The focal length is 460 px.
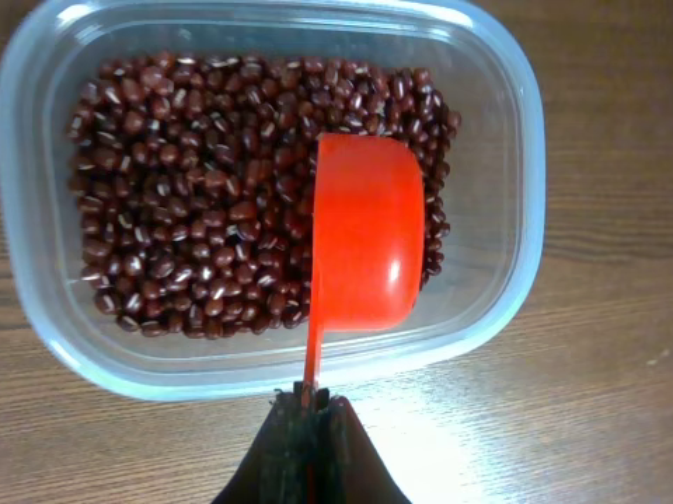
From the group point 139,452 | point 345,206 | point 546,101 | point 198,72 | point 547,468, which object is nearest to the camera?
point 345,206

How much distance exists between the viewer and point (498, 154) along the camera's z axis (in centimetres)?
16.3

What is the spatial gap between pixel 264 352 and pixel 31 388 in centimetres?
11.0

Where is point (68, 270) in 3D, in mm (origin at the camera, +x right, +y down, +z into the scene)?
(-75, 5, 124)

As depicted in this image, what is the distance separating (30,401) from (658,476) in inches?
14.12

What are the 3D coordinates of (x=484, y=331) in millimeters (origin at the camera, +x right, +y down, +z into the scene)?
(50, 27, 155)

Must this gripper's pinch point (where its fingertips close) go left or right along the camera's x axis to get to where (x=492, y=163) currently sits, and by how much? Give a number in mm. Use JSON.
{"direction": "right", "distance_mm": 60}

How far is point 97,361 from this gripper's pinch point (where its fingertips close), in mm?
65

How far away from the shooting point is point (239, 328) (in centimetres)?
14.9

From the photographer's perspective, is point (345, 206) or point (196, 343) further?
point (196, 343)

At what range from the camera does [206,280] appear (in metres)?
0.14

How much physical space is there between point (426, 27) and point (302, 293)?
96 mm

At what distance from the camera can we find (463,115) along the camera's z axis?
17.3 centimetres

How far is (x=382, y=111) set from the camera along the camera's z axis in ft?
0.56

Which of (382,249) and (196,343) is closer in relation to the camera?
(382,249)

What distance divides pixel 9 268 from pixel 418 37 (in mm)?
176

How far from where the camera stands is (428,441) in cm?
24.0

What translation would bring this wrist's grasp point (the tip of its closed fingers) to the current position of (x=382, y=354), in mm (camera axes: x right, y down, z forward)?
(18, -1, 55)

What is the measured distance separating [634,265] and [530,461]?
12.9 cm

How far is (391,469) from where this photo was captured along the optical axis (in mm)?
235

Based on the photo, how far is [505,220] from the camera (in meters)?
0.16

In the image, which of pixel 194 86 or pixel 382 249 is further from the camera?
pixel 194 86

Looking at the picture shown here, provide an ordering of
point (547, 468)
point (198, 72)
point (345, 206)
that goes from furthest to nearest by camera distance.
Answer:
point (547, 468) → point (198, 72) → point (345, 206)

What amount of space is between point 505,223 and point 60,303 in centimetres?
14.1

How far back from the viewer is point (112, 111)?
0.14m

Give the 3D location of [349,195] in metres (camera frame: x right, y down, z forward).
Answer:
(0.003, -0.013, 0.105)

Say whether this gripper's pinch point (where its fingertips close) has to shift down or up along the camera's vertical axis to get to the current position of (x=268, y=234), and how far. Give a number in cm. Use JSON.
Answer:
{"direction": "up", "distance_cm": 4.1}
